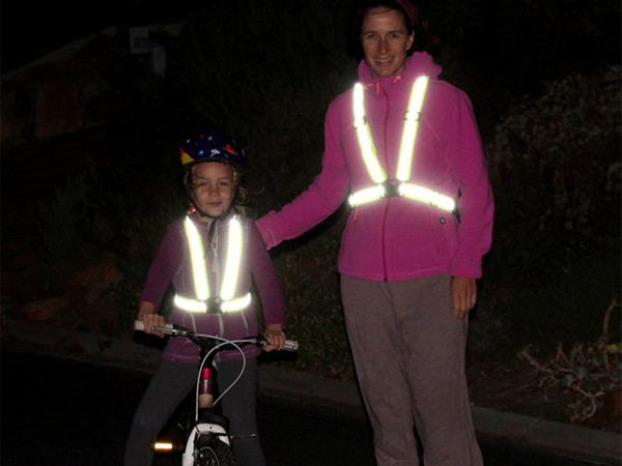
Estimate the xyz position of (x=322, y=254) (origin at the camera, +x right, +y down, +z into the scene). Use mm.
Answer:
(103, 184, 10180)

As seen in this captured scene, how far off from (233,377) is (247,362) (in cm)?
8

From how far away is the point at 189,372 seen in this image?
4898mm

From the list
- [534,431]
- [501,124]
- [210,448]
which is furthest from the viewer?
[501,124]

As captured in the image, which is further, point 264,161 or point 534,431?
point 264,161

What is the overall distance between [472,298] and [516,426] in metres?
3.06

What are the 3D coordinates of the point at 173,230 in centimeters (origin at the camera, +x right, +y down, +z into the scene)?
(-58, -1, 495)

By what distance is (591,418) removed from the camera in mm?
7410

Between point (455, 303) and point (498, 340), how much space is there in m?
4.26

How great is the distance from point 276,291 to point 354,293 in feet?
1.29

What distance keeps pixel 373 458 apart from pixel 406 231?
268 cm

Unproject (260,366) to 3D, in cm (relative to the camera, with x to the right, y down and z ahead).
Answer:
(-40, 105, 925)

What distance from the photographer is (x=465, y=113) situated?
4637 millimetres

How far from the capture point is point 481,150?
4617mm

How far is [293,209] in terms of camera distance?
5125mm

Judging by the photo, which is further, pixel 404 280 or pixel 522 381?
pixel 522 381

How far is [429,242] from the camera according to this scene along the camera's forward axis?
4633 mm

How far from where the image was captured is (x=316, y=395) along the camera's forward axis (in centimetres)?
862

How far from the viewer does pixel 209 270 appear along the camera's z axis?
488cm

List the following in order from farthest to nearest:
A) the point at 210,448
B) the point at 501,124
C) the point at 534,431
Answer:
the point at 501,124 > the point at 534,431 > the point at 210,448

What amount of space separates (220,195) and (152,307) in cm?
55

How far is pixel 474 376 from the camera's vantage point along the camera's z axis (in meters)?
8.54

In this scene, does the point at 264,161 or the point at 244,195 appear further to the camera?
the point at 264,161
